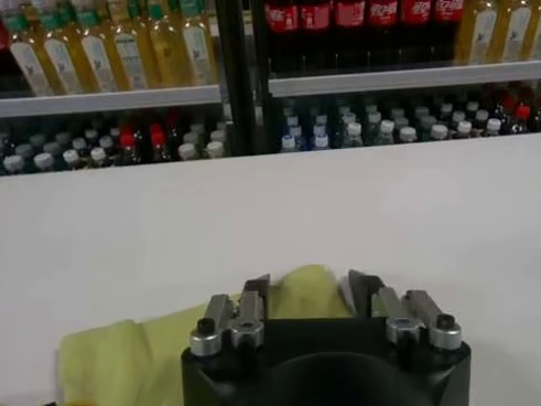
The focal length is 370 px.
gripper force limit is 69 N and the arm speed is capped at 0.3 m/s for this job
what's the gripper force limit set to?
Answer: the gripper force limit is 69 N.
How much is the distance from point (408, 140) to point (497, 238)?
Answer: 67.6 cm
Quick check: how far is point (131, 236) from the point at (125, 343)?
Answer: 10.2 cm
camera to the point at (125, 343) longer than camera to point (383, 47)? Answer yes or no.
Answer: no
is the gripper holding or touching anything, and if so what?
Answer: maybe the cloth, but contact isn't clear
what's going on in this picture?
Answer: a robot gripper is over a white surface with a crumpled yellow-green cloth on it, and there are shelves full of bottled drinks behind.
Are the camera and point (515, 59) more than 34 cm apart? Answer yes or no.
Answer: yes
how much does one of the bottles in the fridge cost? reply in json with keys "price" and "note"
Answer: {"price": null, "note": "can't tell the price from the photo"}
